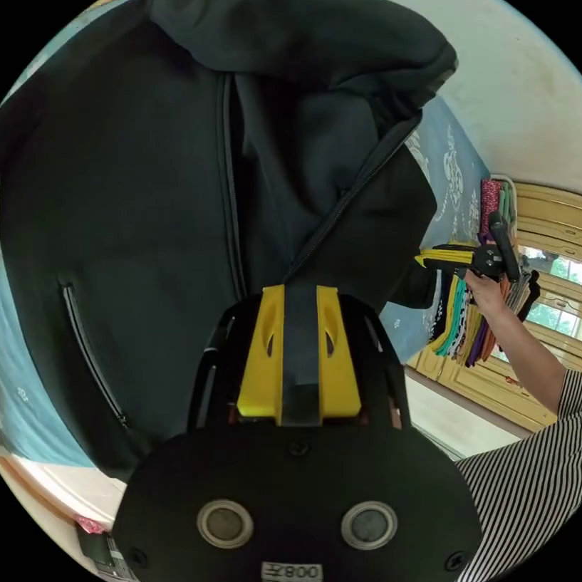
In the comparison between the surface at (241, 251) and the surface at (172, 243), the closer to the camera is the surface at (172, 243).
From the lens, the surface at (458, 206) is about 49.5 cm away.
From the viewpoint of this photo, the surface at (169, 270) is 16.5 cm away.
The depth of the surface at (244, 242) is 19.6 cm.
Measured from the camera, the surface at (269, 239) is 20.7 cm away.
